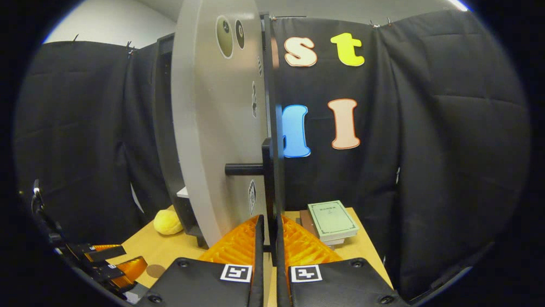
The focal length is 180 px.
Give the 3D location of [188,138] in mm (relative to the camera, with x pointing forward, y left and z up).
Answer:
(91, 48, 9)

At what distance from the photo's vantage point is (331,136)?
815mm

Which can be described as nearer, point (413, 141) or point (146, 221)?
point (413, 141)

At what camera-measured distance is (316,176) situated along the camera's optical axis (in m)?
0.856

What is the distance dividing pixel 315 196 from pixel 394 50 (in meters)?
1.048

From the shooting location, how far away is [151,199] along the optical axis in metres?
0.907

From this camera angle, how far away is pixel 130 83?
2.484 ft

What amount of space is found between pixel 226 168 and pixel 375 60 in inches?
41.90

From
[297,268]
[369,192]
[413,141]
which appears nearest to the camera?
[297,268]

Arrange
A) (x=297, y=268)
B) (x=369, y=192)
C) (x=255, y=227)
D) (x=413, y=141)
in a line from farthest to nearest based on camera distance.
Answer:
(x=369, y=192) > (x=413, y=141) > (x=255, y=227) > (x=297, y=268)

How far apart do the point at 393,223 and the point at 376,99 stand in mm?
785

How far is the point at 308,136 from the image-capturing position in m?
0.819

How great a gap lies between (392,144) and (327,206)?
19.49 inches

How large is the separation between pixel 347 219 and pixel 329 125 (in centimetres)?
49.6

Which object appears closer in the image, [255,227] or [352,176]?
[255,227]

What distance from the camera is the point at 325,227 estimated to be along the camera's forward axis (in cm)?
58.0

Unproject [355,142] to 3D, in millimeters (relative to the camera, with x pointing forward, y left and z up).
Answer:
(814, -424, 59)

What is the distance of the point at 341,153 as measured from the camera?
82.7 centimetres

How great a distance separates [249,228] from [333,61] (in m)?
0.937

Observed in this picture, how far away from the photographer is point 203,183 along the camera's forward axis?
99 mm

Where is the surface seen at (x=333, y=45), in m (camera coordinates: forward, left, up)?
(0.731, -0.335, 0.654)

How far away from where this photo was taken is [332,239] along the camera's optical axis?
0.526 meters

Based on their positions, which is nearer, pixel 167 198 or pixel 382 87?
pixel 382 87
